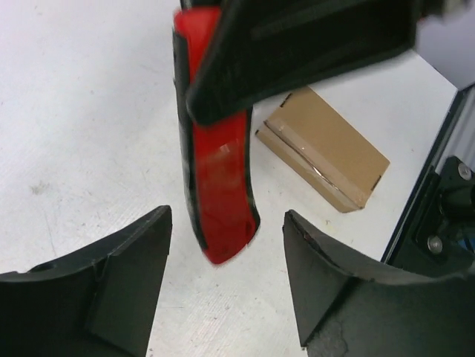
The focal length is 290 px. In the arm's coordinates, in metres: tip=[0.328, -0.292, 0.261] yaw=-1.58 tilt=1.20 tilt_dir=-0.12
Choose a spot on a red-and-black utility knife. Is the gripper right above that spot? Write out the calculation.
Red-and-black utility knife: pixel (215, 150)
Going straight down, the gripper lands at: (226, 215)
Error right in the image ≈ -0.014 m
Error up in the image ≈ 0.017 m
Image right, in the arm's axes = (cos(yaw), sin(yaw)) = (cos(-1.58), sin(-1.58)) = (-0.009, -1.000)
Image up, in the arm's axes = (-sin(yaw), cos(yaw)) = (1.000, -0.009)
Move = error right × image right + error up × image up = -0.014 × (-0.009, -1.000) + 0.017 × (1.000, -0.009) = (0.017, 0.014) m
Goal = tip + move = (0.328, -0.292) + (0.017, 0.014) = (0.345, -0.278) m
Length of the move = √(0.017² + 0.014²) = 0.022 m
Lined up (within 0.02 m)? 0.022 ≥ 0.02, so no
